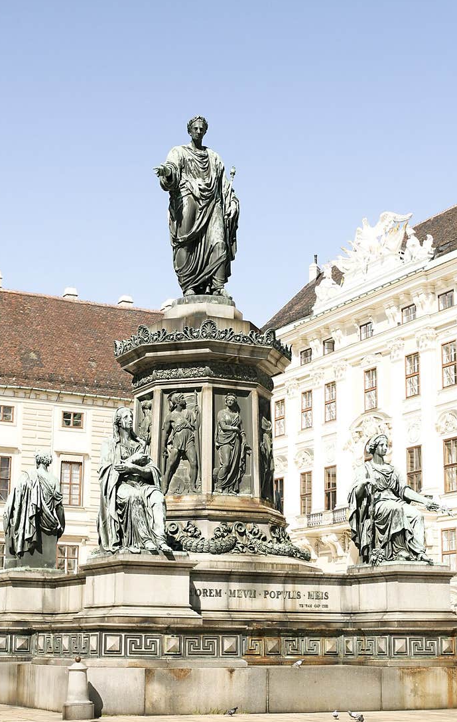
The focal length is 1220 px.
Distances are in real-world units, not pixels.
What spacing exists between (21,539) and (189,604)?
6574 mm

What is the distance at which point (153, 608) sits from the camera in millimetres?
16091

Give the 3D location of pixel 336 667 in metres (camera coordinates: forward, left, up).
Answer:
(15.83, -1.41, -3.99)

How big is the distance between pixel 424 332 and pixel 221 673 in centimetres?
4023

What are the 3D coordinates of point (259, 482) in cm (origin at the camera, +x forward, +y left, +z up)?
(1905, -49, -189)

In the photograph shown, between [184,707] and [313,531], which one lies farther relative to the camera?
[313,531]

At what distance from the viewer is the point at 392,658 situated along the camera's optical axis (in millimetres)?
17250

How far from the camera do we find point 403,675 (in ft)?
53.6

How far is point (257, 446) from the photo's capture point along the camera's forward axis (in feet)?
63.1

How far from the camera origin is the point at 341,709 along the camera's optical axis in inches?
619

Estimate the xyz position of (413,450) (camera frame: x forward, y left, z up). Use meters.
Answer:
(54.13, -8.20, -3.97)

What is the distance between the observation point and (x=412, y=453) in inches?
2132

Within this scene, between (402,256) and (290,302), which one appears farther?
(290,302)

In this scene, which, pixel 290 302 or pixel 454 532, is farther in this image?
pixel 290 302

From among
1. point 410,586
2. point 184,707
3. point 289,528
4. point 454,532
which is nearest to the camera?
point 184,707

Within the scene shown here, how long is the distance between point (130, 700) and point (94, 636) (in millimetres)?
1199

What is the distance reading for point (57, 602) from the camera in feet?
69.1

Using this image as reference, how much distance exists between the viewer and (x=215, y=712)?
15.0 metres

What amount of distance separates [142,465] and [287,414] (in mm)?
46397

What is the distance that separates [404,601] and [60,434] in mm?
40066

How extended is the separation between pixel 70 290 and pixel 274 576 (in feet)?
163

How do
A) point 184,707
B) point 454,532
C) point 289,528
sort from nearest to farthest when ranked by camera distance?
point 184,707 < point 454,532 < point 289,528

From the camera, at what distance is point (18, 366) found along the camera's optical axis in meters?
57.0
